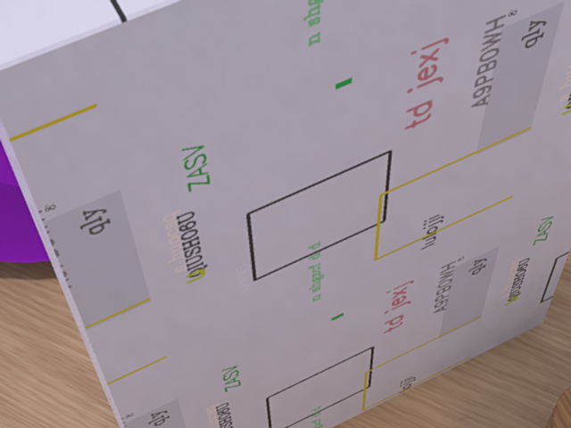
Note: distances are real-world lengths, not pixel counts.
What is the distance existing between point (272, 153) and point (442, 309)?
17.3cm

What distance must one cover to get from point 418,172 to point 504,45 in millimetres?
54

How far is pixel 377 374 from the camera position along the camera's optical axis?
481 millimetres

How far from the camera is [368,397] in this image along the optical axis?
0.498 metres

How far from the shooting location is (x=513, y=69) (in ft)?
1.098

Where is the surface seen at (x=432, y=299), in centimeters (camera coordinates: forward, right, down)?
(44.4, 5.8, 3.4)

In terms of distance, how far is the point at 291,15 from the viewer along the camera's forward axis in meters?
0.267

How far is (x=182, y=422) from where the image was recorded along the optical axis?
1.387 feet

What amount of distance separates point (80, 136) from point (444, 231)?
17.4 cm

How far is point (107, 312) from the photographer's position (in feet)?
1.095

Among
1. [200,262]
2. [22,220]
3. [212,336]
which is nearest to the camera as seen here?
[200,262]

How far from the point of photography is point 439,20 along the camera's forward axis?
0.974 ft

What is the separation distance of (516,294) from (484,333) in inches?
1.13

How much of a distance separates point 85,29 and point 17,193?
0.348 metres

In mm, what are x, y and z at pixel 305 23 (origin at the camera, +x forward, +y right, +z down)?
(271, 5, -46)

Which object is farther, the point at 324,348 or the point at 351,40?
the point at 324,348

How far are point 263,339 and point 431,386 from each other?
143mm

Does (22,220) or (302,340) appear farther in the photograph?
(22,220)

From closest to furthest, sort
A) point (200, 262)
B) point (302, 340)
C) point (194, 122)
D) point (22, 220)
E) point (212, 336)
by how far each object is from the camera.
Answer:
point (194, 122) < point (200, 262) < point (212, 336) < point (302, 340) < point (22, 220)

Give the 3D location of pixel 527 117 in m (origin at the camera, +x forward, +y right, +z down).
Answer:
(0.363, 0.078, -0.031)

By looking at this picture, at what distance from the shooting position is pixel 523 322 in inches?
20.37

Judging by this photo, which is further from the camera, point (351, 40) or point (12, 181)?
point (12, 181)

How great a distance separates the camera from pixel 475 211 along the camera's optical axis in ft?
1.313
